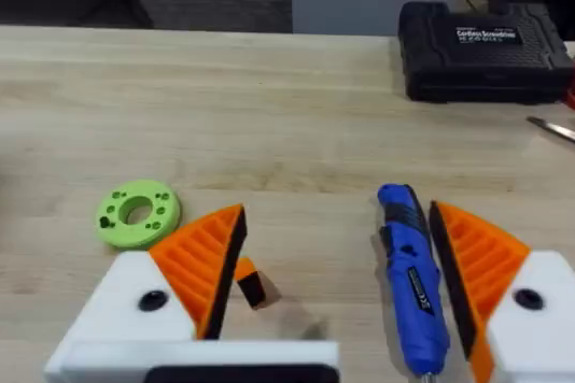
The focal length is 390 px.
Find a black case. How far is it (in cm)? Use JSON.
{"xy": [486, 48], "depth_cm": 55.3}
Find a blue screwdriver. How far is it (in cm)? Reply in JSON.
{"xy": [414, 281], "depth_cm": 38.5}
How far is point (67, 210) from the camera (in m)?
0.469
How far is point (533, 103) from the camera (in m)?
0.579
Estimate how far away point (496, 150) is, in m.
0.533
